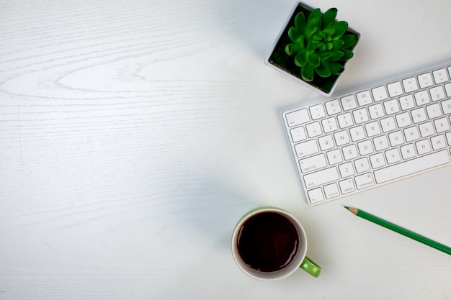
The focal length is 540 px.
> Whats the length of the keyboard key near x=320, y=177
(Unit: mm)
40
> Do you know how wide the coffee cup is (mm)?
87
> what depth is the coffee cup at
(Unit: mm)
646
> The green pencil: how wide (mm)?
7
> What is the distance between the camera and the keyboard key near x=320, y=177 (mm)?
645
